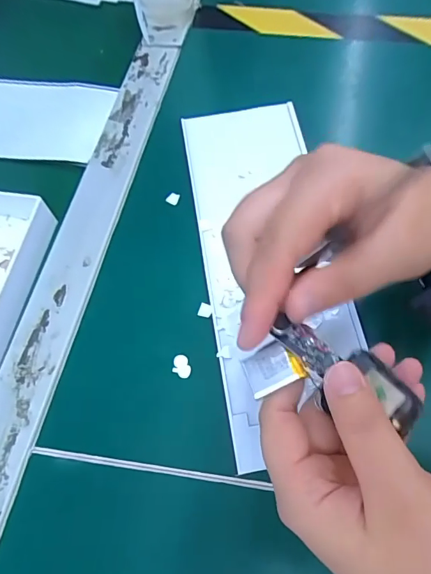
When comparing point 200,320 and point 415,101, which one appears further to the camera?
point 415,101

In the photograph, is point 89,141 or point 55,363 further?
point 89,141

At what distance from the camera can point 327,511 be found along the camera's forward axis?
140 mm

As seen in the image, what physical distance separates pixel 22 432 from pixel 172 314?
4.70 inches

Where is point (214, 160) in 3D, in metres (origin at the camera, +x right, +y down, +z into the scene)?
(0.003, -0.109, 0.431)

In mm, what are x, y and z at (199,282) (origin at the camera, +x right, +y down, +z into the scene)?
(-9, 3, 310)

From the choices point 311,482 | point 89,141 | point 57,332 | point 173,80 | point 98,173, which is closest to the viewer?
point 311,482

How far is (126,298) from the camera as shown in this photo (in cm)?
30.9

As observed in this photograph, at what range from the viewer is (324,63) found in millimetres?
440

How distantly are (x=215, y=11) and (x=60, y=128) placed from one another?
19.5cm

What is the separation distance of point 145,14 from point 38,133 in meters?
0.15

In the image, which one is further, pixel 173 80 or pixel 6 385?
pixel 173 80

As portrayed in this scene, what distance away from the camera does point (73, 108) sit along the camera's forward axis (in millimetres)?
469

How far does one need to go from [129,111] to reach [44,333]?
0.717 feet

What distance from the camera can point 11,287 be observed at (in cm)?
33.1

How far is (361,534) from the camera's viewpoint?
0.431ft

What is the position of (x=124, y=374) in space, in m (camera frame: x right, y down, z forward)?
(-0.057, 0.061, 0.276)

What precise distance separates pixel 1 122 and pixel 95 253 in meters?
0.23

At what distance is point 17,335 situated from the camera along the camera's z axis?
0.31 m

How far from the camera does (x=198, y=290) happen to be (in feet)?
1.00

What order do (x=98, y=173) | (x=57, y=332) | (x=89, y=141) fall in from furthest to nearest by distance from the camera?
(x=89, y=141) > (x=98, y=173) > (x=57, y=332)

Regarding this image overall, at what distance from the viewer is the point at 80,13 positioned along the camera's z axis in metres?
0.54

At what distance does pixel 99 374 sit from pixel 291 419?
15.4 cm
